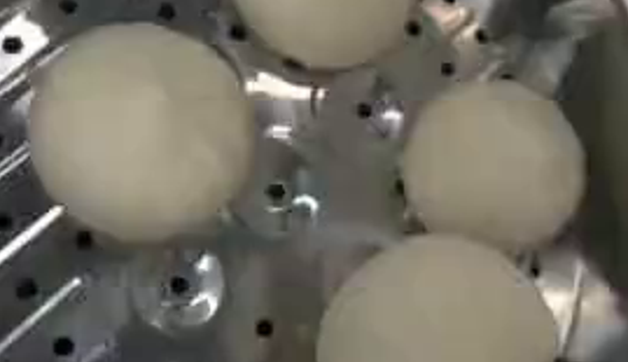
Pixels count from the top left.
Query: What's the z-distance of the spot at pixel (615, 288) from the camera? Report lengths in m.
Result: 0.276 meters
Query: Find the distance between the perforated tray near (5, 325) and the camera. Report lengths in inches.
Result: 10.5 inches
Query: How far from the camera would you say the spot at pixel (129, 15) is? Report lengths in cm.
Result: 30.1 centimeters
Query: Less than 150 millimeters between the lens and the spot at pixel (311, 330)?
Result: no
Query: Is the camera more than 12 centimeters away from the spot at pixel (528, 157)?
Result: yes
